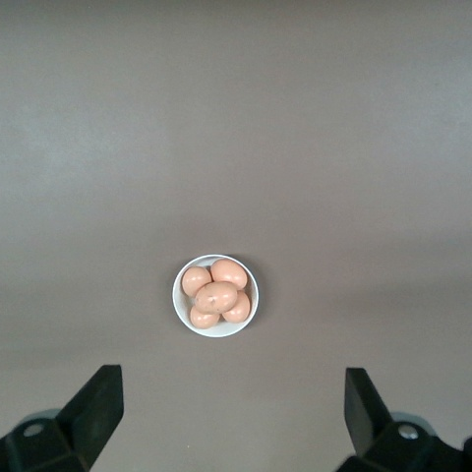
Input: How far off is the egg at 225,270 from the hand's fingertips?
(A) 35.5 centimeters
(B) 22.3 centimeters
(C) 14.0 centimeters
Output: (A) 35.5 centimeters
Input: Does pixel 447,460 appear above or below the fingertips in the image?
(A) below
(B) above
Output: (A) below
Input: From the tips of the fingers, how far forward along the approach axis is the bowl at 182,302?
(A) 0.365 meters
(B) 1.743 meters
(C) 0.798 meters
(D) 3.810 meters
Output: (A) 0.365 meters
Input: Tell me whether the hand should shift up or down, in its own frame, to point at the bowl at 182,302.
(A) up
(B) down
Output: (B) down
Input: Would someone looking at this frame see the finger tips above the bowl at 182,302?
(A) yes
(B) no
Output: (B) no
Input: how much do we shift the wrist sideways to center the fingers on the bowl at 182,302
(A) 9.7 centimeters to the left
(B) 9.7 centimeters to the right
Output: (A) 9.7 centimeters to the left
